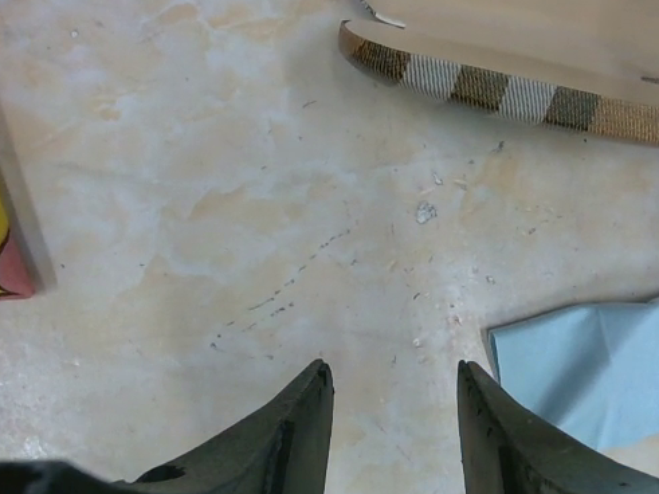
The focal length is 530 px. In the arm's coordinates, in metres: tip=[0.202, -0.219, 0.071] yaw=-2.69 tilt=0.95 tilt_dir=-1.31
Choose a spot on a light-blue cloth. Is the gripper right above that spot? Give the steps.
Light-blue cloth: at (627, 361)
Spot straight below the gripper: (359, 364)
Error right in the image ≈ 0.115 m
Error up in the image ≈ 0.000 m
Image right, in the arm's axes = (cos(yaw), sin(yaw)) = (cos(-2.69), sin(-2.69)) = (-0.900, -0.436)
Image up, in the arm's axes = (-sin(yaw), cos(yaw)) = (0.436, -0.900)
Move = error right × image right + error up × image up = 0.115 × (-0.900, -0.436) + 0.000 × (0.436, -0.900) = (-0.104, -0.050) m
Target = tip + move = (0.202, -0.219) + (-0.104, -0.050) = (0.098, -0.269) m
Distance to move = √((-0.104)² + (-0.050)²) = 0.115 m
Lined up (within 0.02 m)? 0.115 ≥ 0.02, so no
